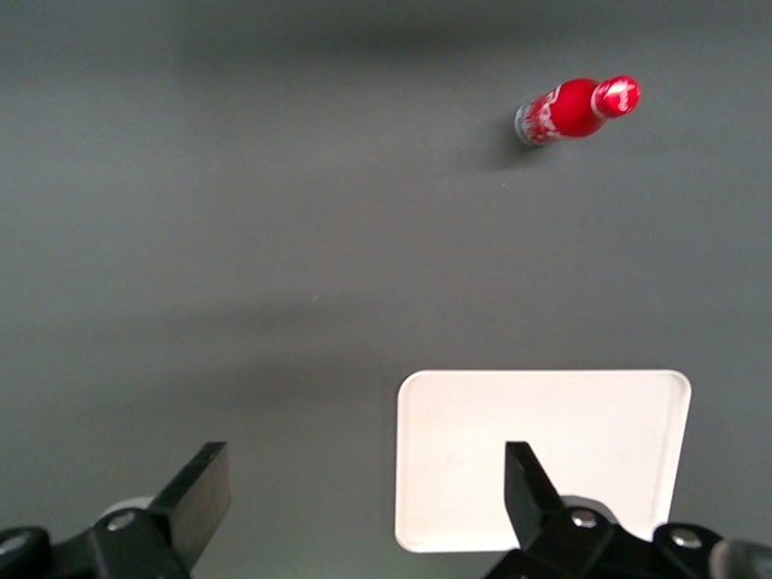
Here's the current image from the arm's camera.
the bottle located at (574, 109) left/right from fingers:
0.163 meters right
TCP vertical move in camera frame for the bottle located at (574, 109):
up
